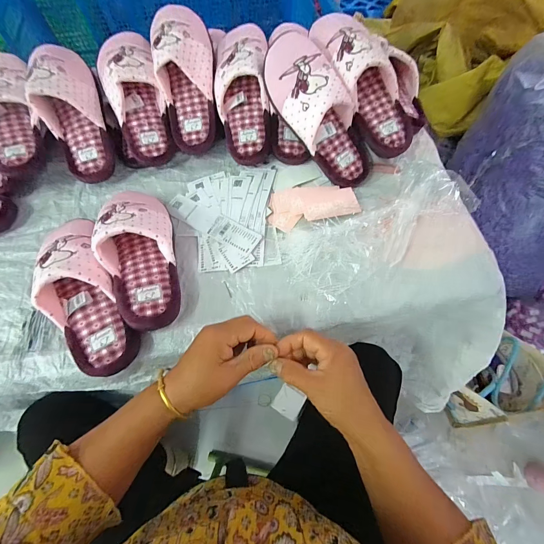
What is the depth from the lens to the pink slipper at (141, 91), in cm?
52.5
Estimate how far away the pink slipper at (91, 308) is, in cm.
40.6
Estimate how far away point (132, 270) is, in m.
0.40
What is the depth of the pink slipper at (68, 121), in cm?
50.6
